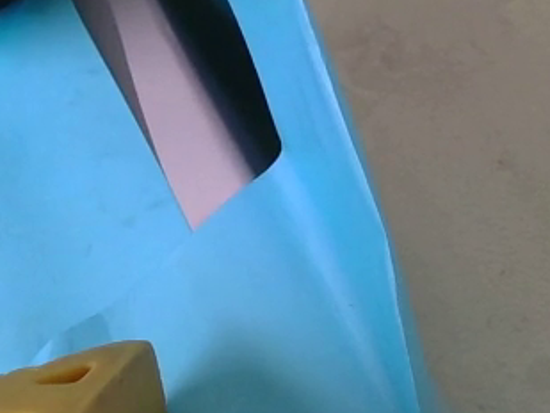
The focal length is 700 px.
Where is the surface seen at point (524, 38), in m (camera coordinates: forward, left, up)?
(0.271, -0.101, 0.068)

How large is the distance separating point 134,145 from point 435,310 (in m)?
0.147

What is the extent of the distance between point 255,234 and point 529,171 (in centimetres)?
16.8

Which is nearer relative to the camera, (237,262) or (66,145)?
(237,262)

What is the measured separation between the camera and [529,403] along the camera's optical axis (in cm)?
21.7

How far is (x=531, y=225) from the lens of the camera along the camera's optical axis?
0.785 ft

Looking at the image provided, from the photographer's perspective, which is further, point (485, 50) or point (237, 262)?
point (485, 50)

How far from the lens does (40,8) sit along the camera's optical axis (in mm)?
149

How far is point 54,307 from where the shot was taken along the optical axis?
12.2 cm

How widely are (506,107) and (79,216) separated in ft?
0.610

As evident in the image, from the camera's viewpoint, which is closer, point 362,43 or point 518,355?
point 518,355

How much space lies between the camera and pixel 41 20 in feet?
0.485

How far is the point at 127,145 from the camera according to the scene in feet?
0.425

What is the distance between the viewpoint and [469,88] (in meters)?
0.273

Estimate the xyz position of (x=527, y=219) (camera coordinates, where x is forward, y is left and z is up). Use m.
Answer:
(0.240, -0.089, -0.005)

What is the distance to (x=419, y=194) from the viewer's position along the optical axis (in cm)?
26.3
